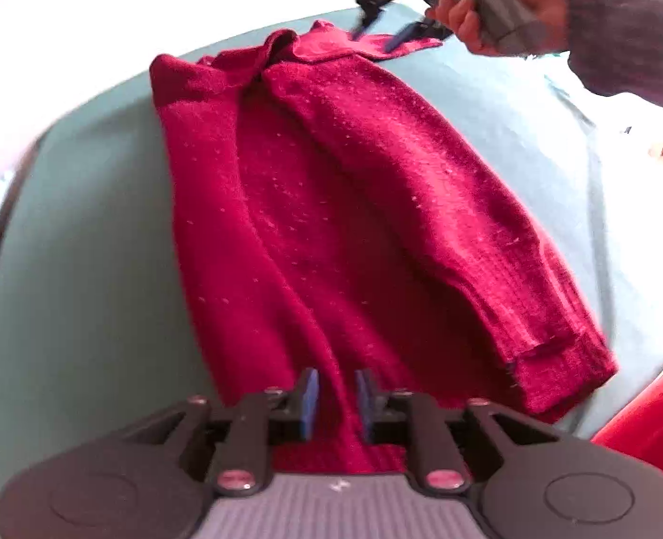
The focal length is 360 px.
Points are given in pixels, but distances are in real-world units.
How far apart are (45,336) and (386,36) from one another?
567 mm

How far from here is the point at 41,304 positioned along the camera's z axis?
244 mm

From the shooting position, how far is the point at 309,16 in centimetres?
58.9

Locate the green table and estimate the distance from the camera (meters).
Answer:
(70,259), 0.268 meters

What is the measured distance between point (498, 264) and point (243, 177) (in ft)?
0.677

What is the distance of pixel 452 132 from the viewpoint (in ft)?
0.878

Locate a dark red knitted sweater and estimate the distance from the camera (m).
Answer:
(332, 212), 0.248 m

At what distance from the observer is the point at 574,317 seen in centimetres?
16.3

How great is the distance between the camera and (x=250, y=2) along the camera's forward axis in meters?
0.552

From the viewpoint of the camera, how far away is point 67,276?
25.7cm

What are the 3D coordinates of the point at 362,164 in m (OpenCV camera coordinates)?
(0.023, -0.079, 0.256)

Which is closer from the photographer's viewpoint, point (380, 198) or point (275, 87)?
point (380, 198)

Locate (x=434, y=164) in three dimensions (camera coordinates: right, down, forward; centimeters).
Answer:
(7.5, -7.8, 24.6)

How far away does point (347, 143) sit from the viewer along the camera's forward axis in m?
0.272

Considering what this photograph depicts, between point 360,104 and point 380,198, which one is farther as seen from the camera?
point 360,104

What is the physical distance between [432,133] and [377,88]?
93mm

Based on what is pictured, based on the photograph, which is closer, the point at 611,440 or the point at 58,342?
the point at 611,440

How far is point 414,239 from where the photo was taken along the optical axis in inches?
8.21

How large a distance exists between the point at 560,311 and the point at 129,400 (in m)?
0.264
